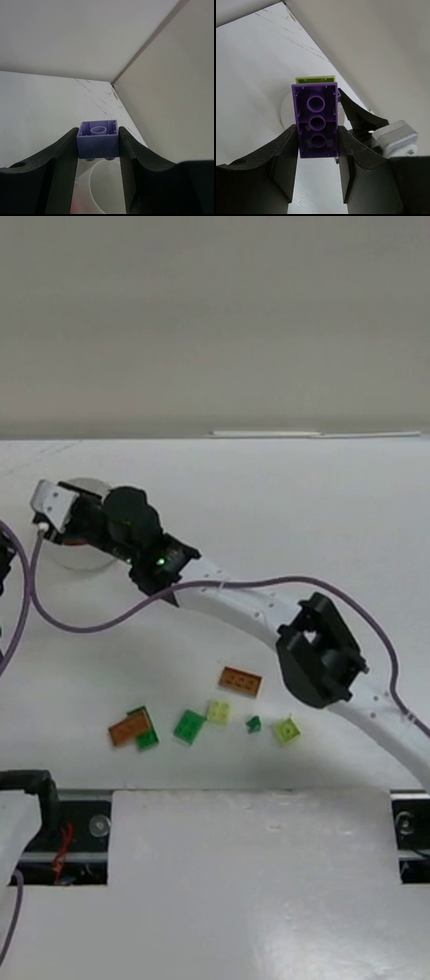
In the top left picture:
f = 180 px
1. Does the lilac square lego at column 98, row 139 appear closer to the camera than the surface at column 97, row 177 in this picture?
Yes
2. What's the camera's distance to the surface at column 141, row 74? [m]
Roughly 0.51 m
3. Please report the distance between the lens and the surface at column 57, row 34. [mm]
Roughly 357 mm
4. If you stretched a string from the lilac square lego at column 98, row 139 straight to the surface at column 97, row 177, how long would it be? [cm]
Roughly 10 cm
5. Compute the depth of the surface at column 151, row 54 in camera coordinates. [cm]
Roughly 49 cm
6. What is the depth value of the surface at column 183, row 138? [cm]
Roughly 43 cm
